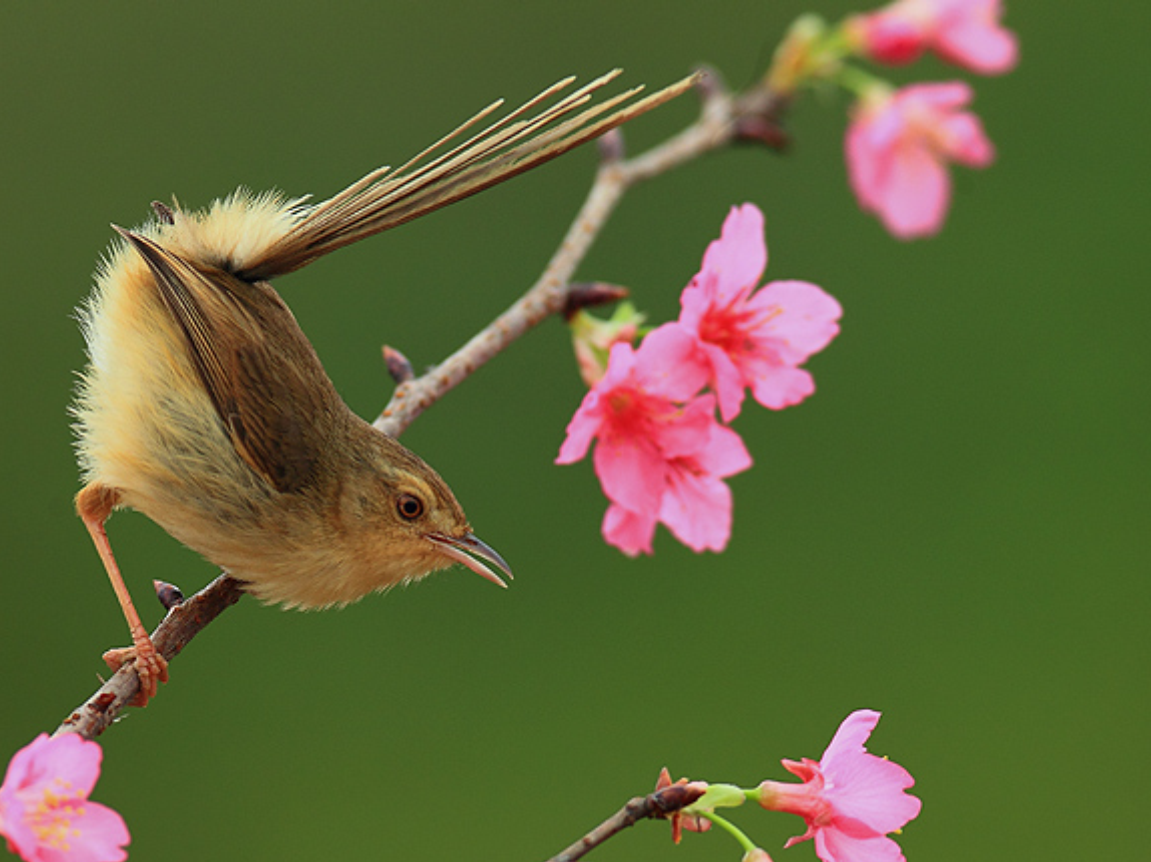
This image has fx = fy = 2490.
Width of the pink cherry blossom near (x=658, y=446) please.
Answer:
28 mm
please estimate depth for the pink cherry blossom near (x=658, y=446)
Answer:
330 mm
